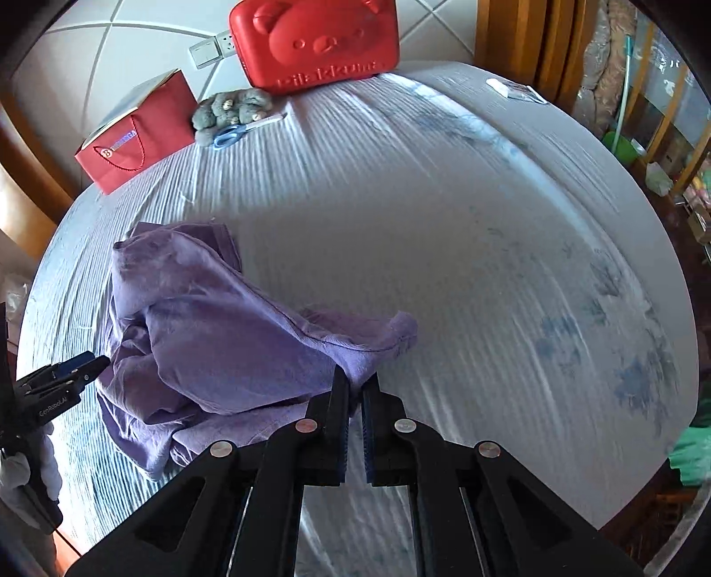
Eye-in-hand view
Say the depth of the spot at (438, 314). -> 20.8 centimetres
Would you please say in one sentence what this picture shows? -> A black robotic gripper is at a piece of purple fabric on a covered table, with a few other items towards the back.
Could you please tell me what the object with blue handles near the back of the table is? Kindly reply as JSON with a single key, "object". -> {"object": "scissors"}
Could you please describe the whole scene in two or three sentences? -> A large table with a rounded edge is covered with a pale, wrinkled sheet, and a crumpled purple cloth lies on it beneath a black two-fingered gripper. Towards the back are a red bag, a grey plush toy, a pair of scissors and a red case with a bear face on it. Another black gripper is partly visible at the left, and wooden slats and assorted household items can be seen at the upper right.
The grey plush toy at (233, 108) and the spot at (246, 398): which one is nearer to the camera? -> the spot at (246, 398)
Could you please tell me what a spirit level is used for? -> Checking whether a surface is level or upright.
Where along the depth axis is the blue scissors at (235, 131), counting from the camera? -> 36.2 centimetres
